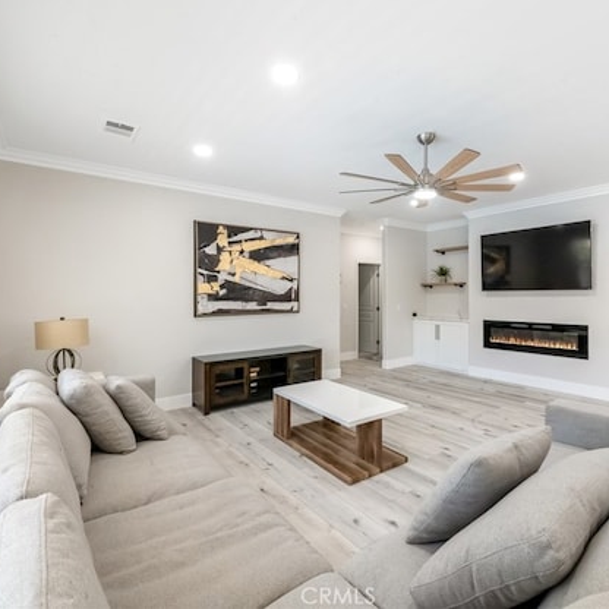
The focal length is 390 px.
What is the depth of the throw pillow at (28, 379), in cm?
231.8
